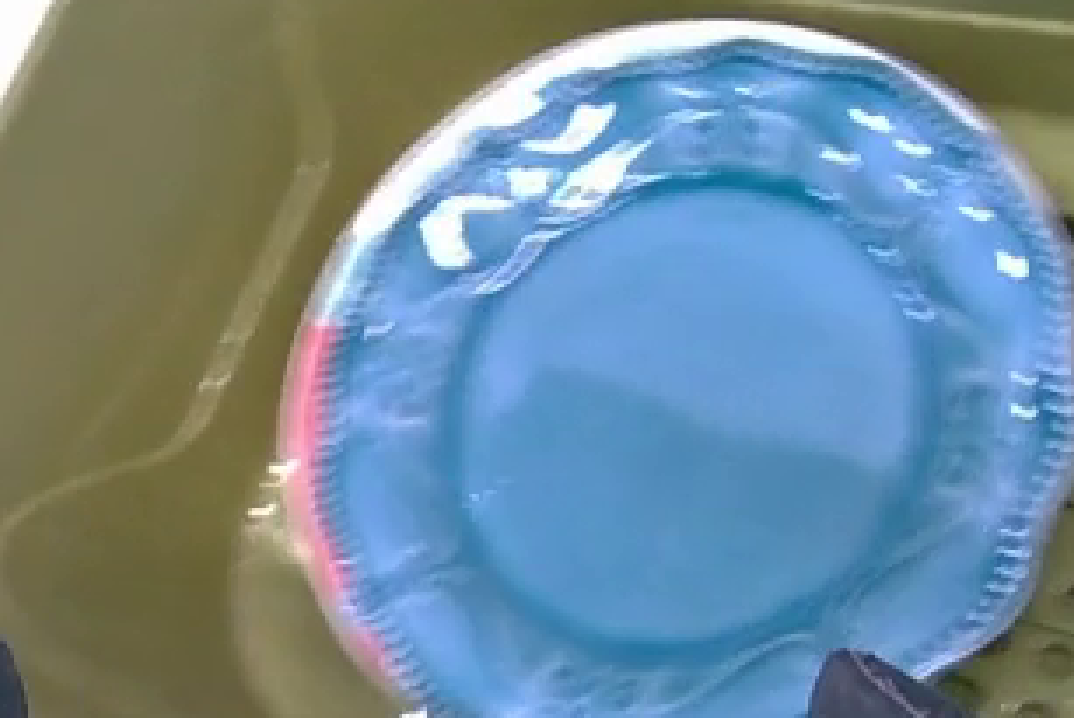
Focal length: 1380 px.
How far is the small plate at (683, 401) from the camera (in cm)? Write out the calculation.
Actual size ≈ 21.4 cm
Opposite edges: (331, 613), (1034, 185)
Size in the image = sqrt((1034 - 331)^2 + (613 - 185)^2) = 823 px
Distance from the camera = focal length * actual size / size in the image = 1380 * 21.4 / 823 = 35.9 cm
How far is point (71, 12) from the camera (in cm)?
35.2
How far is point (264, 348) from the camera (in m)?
0.436
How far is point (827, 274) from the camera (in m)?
0.366
